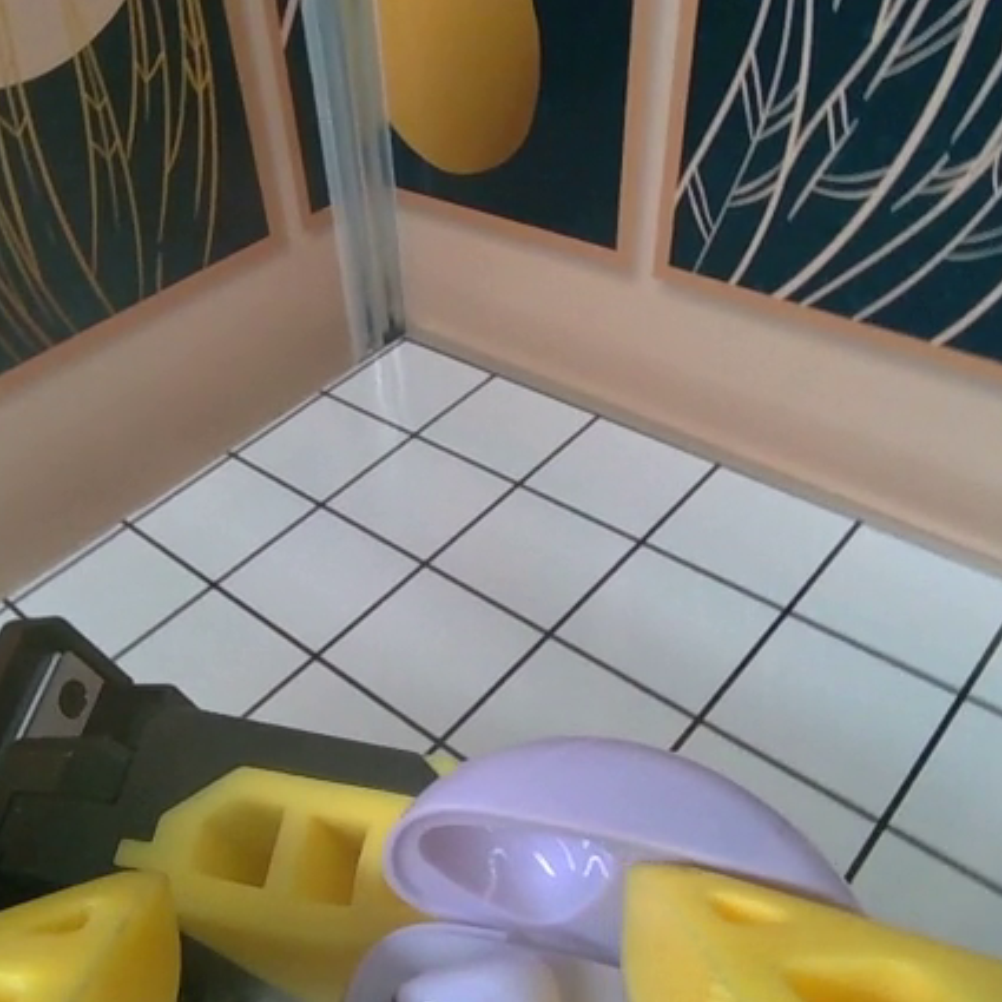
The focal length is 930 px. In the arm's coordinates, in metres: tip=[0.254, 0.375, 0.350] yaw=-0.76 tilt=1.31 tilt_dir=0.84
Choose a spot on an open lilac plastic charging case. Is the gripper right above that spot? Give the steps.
Open lilac plastic charging case: at (571, 873)
Going straight down, the gripper lands at: (408, 949)
Offset right in the image ≈ 0.017 m
Offset up in the image ≈ 0.004 m
Image right, in the arm's axes = (cos(yaw), sin(yaw)) = (cos(-0.76), sin(-0.76)) = (0.725, -0.689)
Image up, in the arm's axes = (-sin(yaw), cos(yaw)) = (0.689, 0.725)
Move = offset right · image right + offset up · image up = 0.017 · (0.725, -0.689) + 0.004 · (0.689, 0.725) = (0.015, -0.009) m
Target = tip + move = (0.254, 0.375) + (0.015, -0.009) = (0.269, 0.366) m
Length of the move = √(0.015² + (-0.009)²) = 0.017 m
Lined up (within 0.02 m)? 0.017 < 0.02, so yes
